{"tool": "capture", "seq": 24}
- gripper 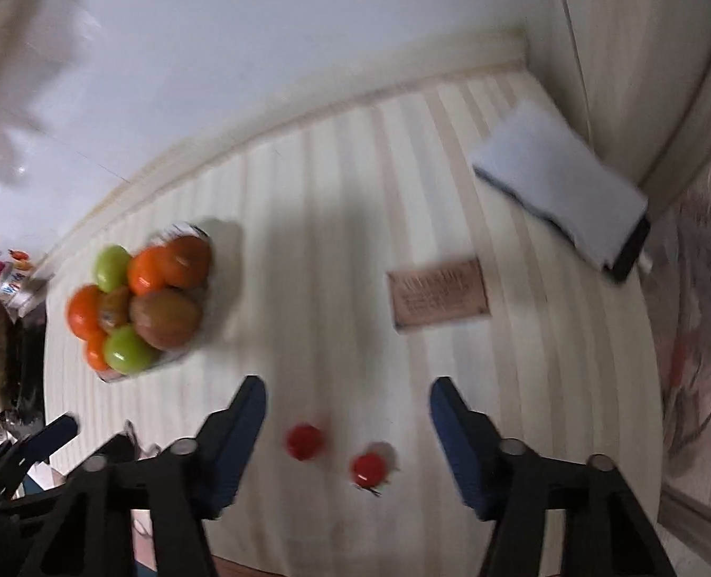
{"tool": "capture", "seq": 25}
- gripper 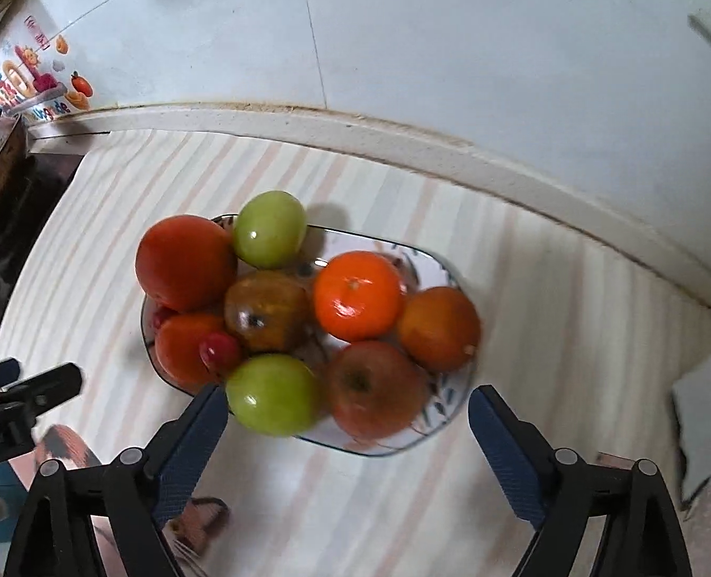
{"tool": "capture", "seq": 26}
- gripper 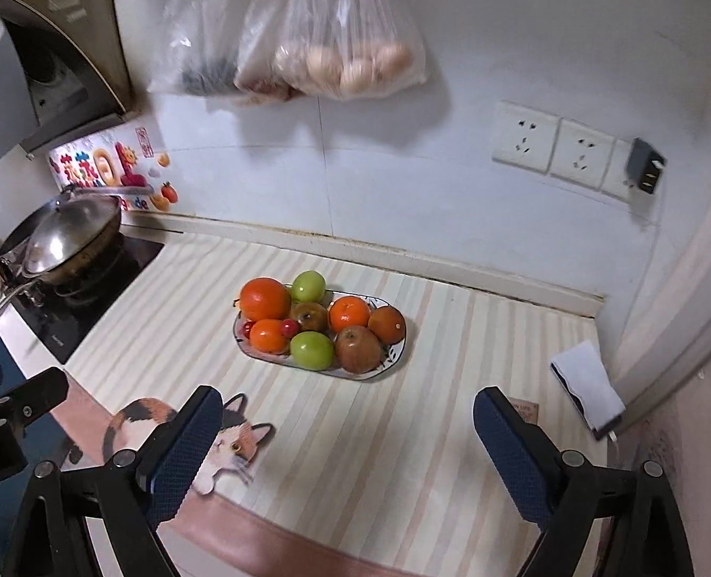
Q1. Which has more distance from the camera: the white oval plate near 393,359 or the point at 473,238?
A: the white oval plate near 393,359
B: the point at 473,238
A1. B

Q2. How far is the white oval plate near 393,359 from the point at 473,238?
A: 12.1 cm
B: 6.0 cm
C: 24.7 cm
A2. C

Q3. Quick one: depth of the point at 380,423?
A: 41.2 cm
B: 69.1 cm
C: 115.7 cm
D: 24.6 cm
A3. A

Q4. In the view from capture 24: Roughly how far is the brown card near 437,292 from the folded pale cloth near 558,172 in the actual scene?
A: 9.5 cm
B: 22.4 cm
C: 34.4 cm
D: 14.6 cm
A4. D

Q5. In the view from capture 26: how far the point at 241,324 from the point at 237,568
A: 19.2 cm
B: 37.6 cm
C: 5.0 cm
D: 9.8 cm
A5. B

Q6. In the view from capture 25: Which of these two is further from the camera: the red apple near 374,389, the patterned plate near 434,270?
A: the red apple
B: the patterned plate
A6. B

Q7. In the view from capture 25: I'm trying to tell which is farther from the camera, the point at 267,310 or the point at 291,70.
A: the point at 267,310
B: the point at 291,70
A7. B

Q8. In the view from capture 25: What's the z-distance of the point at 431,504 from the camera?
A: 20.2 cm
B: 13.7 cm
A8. A

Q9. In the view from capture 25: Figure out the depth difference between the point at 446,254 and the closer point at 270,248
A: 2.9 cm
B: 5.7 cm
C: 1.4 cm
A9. B

